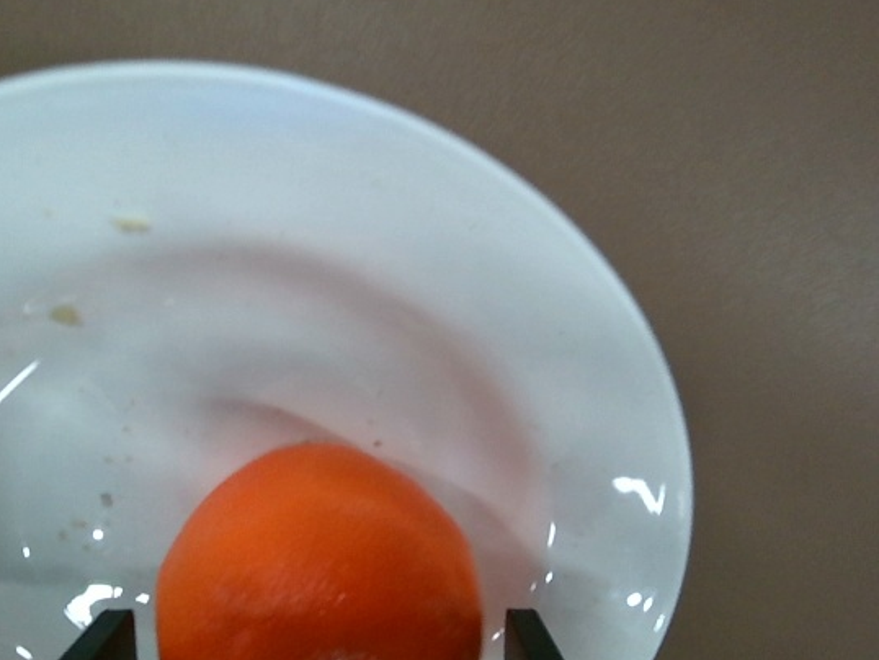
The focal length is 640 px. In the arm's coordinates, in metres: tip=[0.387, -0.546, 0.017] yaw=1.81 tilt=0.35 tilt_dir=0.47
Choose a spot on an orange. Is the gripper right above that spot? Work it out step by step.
Orange: at (321, 613)
Where the gripper would land: (321, 623)
Error right in the picture: about 0.000 m
Error up in the picture: about 0.034 m
Picture right, in the arm's axes = (cos(yaw), sin(yaw)) = (cos(1.81), sin(1.81)) = (-0.237, 0.972)
Picture up, in the arm's axes = (-sin(yaw), cos(yaw)) = (-0.972, -0.237)
Move = error right * picture right + error up * picture up = 0.000 * (-0.237, 0.972) + 0.034 * (-0.972, -0.237) = (-0.033, -0.008) m
Goal = tip + move = (0.387, -0.546) + (-0.033, -0.008) = (0.354, -0.554) m
Length of the move = sqrt((-0.033)^2 + (-0.008)^2) = 0.034 m
Lined up (within 0.02 m)? 0.034 >= 0.02, so no
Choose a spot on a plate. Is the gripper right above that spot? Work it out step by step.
Plate: at (121, 278)
Where the gripper would land: (321, 623)
Error right in the picture: about -0.040 m
Error up in the picture: about 0.089 m
Picture right, in the arm's axes = (cos(yaw), sin(yaw)) = (cos(1.81), sin(1.81)) = (-0.237, 0.972)
Picture up, in the arm's axes = (-sin(yaw), cos(yaw)) = (-0.972, -0.237)
Move = error right * picture right + error up * picture up = -0.040 * (-0.237, 0.972) + 0.089 * (-0.972, -0.237) = (-0.077, -0.060) m
Goal = tip + move = (0.387, -0.546) + (-0.077, -0.060) = (0.310, -0.606) m
Length of the move = sqrt((-0.077)^2 + (-0.060)^2) = 0.098 m
Lined up (within 0.02 m)? 0.098 >= 0.02, so no
